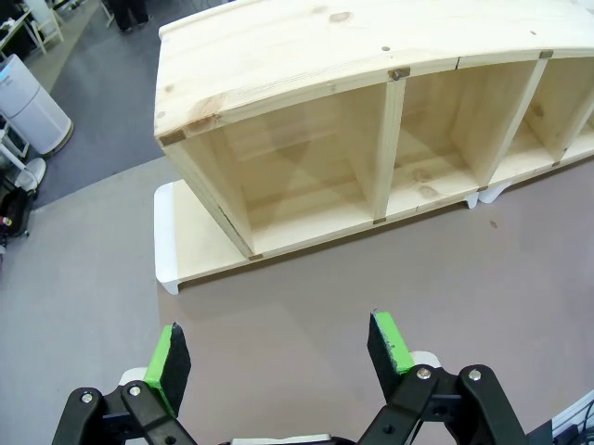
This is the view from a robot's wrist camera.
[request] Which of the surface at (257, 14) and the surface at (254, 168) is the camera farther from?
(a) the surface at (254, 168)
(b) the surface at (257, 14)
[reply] (a) the surface at (254, 168)
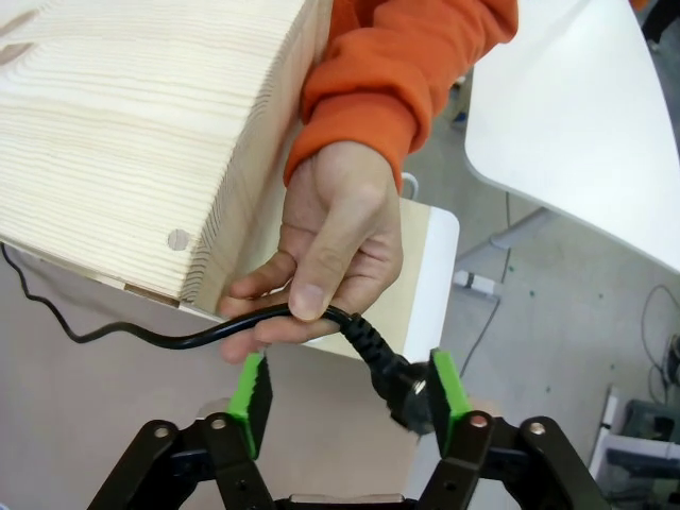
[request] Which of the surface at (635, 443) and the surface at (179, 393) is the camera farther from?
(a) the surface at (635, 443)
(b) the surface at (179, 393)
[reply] (a) the surface at (635, 443)
